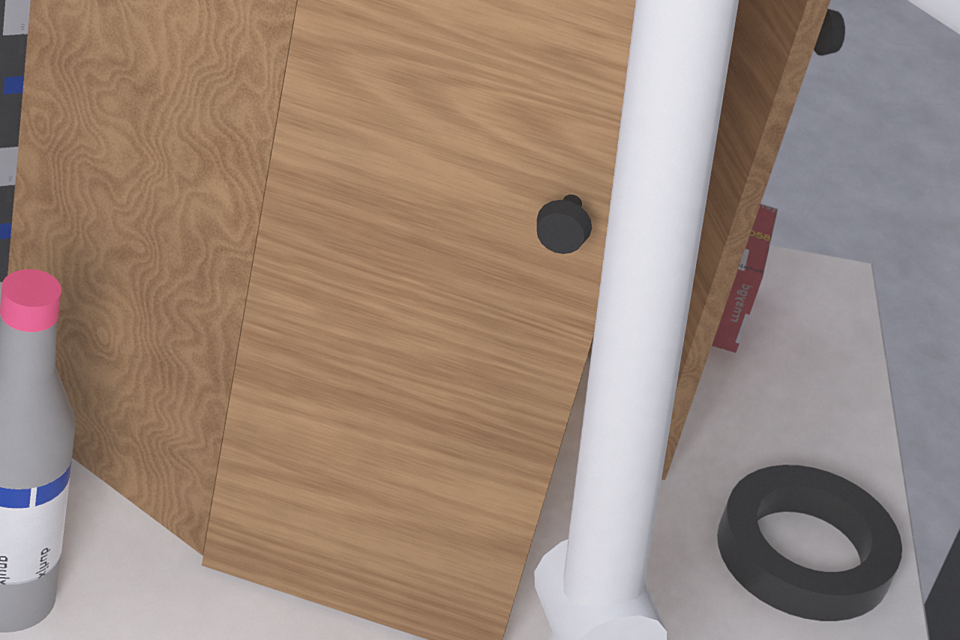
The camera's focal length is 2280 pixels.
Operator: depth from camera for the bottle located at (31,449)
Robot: 1.21 meters.
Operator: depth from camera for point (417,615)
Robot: 1.34 meters.
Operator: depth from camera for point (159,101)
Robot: 1.22 meters.
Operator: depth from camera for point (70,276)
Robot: 1.33 meters.
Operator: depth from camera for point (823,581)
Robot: 1.42 meters.
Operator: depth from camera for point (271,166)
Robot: 1.17 meters.
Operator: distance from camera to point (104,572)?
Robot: 1.34 meters.
